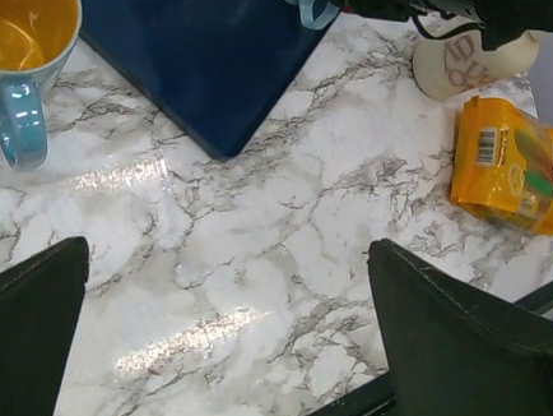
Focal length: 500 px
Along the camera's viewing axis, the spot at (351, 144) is 54 centimeters out.
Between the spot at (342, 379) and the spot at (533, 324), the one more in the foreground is the spot at (533, 324).
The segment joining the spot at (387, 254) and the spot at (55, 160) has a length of 31 centimeters.
